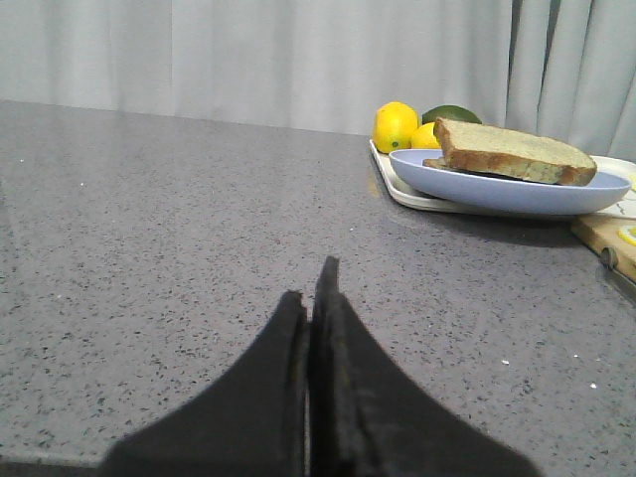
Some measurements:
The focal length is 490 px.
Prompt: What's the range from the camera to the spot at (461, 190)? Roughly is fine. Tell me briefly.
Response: Approximately 0.40 metres.

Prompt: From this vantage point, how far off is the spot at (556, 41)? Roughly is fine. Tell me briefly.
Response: Around 0.72 metres.

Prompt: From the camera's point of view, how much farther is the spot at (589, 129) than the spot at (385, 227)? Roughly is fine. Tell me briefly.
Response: About 0.35 metres further away.

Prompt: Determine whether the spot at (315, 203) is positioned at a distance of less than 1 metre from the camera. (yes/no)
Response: Yes

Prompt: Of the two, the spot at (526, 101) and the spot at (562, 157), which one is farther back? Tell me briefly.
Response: The spot at (526, 101) is further.

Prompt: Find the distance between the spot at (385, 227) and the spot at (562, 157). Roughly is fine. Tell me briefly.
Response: Around 0.17 metres.

